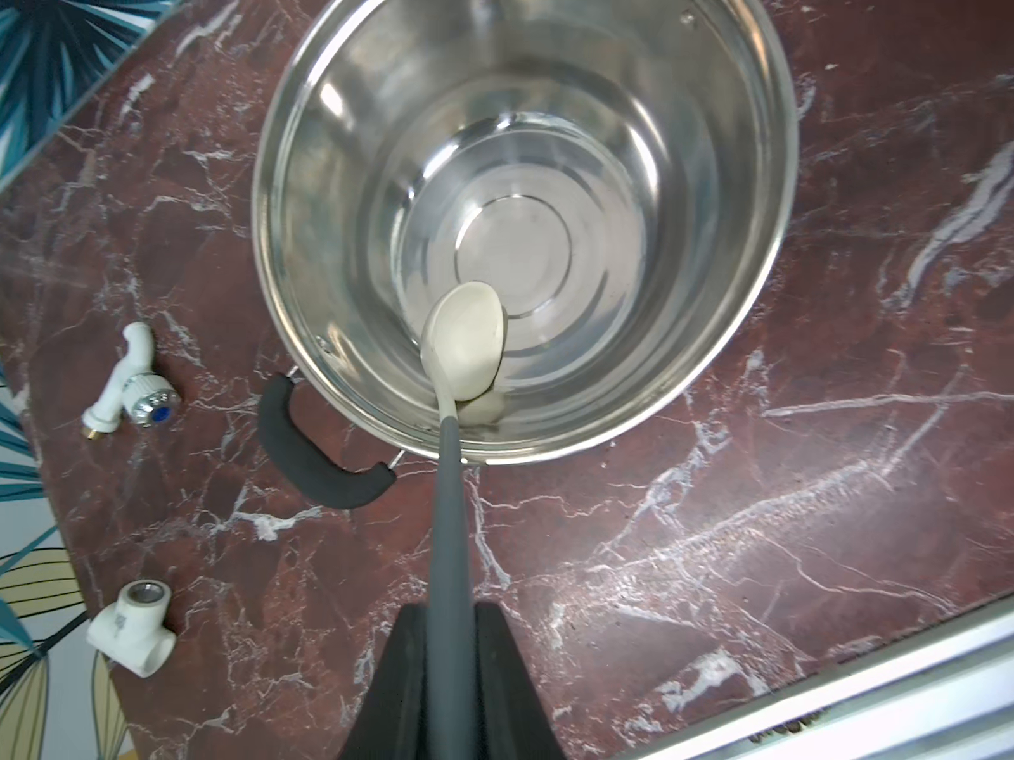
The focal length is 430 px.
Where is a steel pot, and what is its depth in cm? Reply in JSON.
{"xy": [556, 149], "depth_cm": 30.7}
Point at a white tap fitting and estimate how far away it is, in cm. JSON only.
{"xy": [138, 394], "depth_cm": 36.2}
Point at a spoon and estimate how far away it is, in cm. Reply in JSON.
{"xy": [468, 320], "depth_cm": 29.3}
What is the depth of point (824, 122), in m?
0.27
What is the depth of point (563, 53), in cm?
25.8
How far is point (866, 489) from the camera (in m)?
0.26
